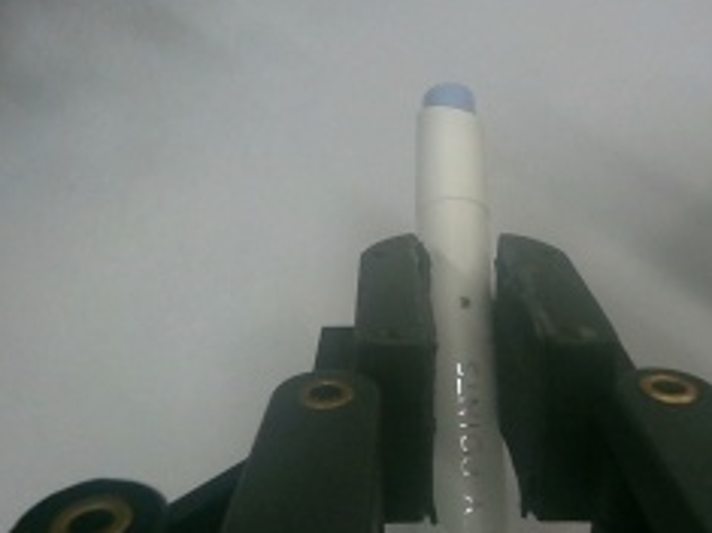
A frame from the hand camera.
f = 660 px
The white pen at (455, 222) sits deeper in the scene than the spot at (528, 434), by 1.1 in.
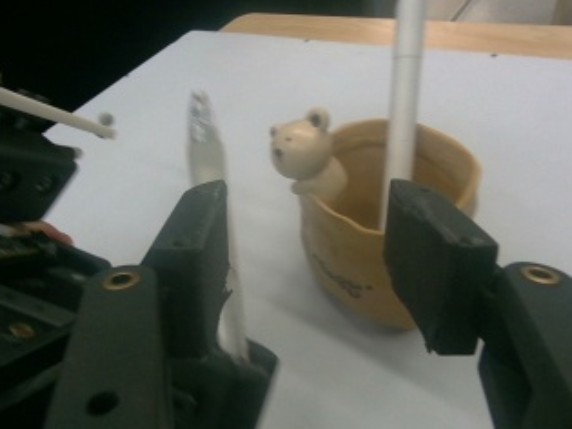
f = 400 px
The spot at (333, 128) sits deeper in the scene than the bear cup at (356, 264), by 6.3 in.
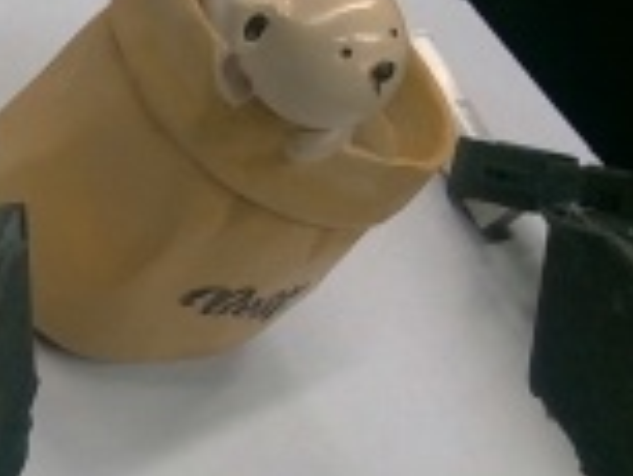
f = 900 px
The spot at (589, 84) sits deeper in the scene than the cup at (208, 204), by 38.1 in.
